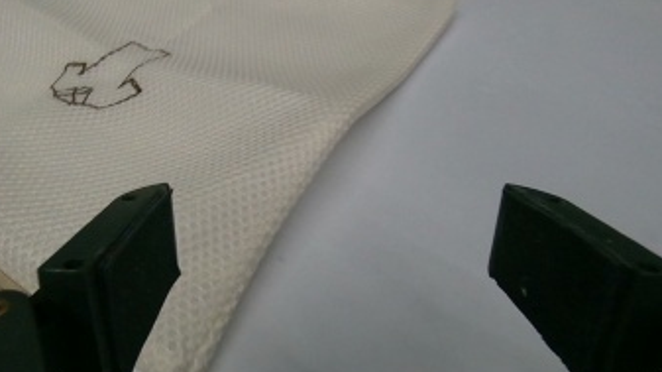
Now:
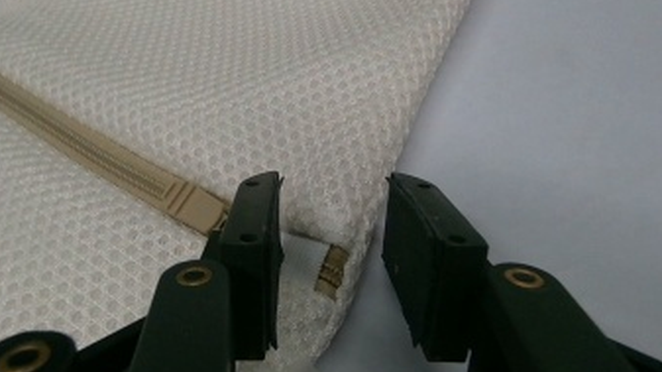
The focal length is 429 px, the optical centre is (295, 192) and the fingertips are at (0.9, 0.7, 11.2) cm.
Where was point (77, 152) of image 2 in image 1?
[167, 347]
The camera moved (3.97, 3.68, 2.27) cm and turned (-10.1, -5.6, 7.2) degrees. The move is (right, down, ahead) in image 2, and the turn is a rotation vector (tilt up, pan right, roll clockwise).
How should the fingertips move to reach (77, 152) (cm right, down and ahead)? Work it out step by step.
Match in image 1: (167, 347)
Lens distortion: small
Without the rotation = (167, 347) rotated by (10.1, 5.6, -7.2) degrees = (231, 275)
Parallax in x = 231 - 77 = 154 px
Pixels from centre = 231 - 295 = -64 px
Depth = (focal length * move right - pixels from centre * move ahead) / parallax = (429 * 3.97 - (-64) * 2.27) / 154 = (1703.13 - (-145.28)) / 154 = 1848.41 / 154 = 12.0 cm
Right of the camera = (x - centre x) * depth / focal length = (77 - 295) * 12.0 / 429 = -6.1 cm
Down from the camera = (y - centre y) * depth / focal length = (152 - 192) * 12.0 / 429 = -1.1 cm
From the fingertips = (right, down, depth) - fingertips = (-6.1, -1.1, 12.0) - (0.9, 0.7, 11.2) = (-7.0, -1.8, 0.8) cm
Between the fingers? no
